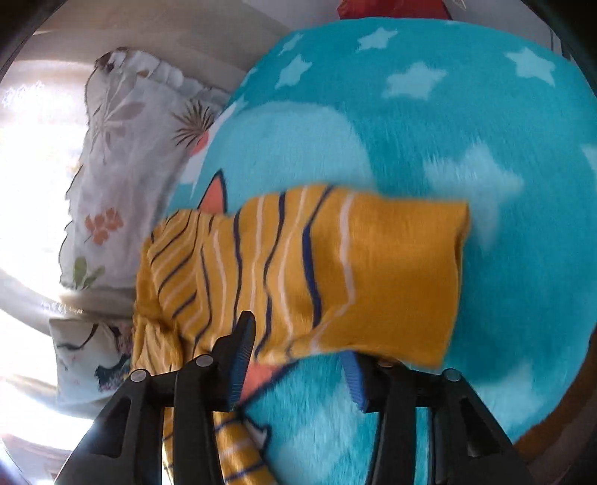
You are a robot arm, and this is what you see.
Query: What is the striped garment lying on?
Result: It is lying on a teal blanket with a star pattern.
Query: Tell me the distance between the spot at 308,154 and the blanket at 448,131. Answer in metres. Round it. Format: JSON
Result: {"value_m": 0.10}
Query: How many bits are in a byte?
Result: Eight bits
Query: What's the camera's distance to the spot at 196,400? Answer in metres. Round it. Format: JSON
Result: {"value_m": 0.05}
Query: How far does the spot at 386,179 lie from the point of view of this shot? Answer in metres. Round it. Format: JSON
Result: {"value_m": 0.12}
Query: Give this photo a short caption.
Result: Gripper reaching for a striped mustard garment
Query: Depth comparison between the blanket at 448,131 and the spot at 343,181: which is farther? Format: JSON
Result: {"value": "spot at 343,181"}
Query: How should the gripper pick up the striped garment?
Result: Pinch a fold of the fabric gently and lift it slowly so it doesn't snag or drag the cloth beneath.
